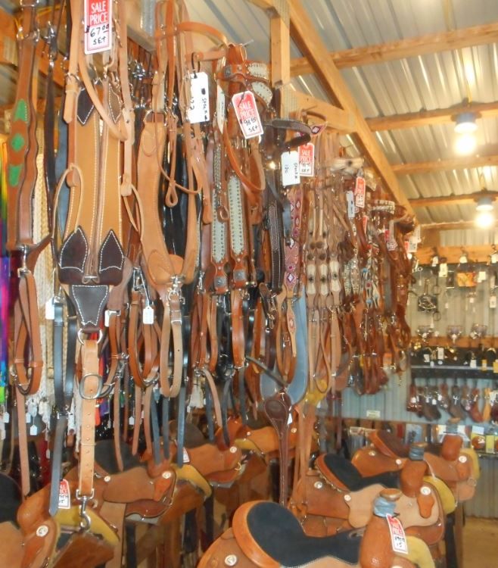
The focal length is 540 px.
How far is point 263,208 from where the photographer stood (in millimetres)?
2359

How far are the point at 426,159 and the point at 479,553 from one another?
398 centimetres

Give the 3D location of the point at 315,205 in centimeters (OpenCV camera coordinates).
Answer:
(40, -47, 328)

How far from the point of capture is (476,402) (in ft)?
19.6

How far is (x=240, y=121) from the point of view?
212cm

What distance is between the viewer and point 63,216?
1.50m

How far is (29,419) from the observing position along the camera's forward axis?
2.79 meters

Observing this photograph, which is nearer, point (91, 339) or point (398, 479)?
point (91, 339)

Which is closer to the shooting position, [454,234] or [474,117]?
[474,117]

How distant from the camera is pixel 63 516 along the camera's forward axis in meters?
1.92

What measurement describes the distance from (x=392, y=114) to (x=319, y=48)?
151 centimetres

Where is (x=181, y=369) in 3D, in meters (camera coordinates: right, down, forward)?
(-0.23, 0.29, 1.81)

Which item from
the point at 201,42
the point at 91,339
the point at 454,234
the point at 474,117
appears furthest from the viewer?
the point at 454,234

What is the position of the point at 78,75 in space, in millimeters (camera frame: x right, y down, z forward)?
(-476, -582, 1516)

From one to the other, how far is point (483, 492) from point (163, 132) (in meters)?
6.19

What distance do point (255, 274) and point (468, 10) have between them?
241 cm

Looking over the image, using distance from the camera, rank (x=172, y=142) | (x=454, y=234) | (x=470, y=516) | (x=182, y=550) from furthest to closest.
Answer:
(x=454, y=234) > (x=470, y=516) > (x=182, y=550) > (x=172, y=142)

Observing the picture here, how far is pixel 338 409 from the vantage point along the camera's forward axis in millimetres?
4234

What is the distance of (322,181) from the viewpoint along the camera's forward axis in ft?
10.8

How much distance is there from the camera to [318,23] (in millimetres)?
3566

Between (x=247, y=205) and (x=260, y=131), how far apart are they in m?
0.30

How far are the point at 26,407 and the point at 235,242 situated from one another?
1.27m
